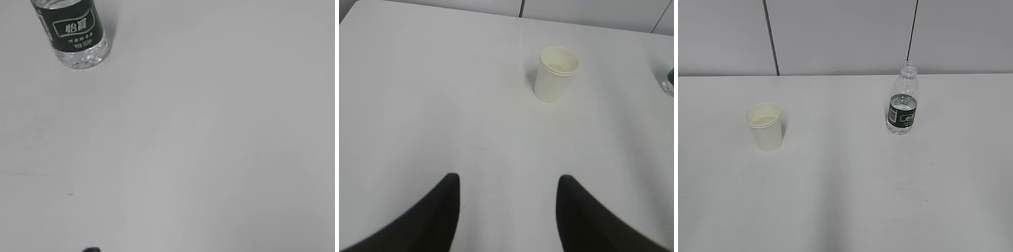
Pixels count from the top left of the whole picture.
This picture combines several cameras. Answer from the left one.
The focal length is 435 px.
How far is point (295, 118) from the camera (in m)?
0.440
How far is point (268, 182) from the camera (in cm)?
39.5
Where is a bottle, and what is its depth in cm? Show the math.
Position in the image: (71, 21)
Edge pixels: (44, 30), (96, 9)
Span in the image = √((96 − 44)² + (30 − 9)²) = 56 px
Physical span ≈ 5.8 cm
Depth = focal length × physical span ÷ span in the image = 435 × 5.8 ÷ 56 = 45.1 cm
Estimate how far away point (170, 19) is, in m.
0.542
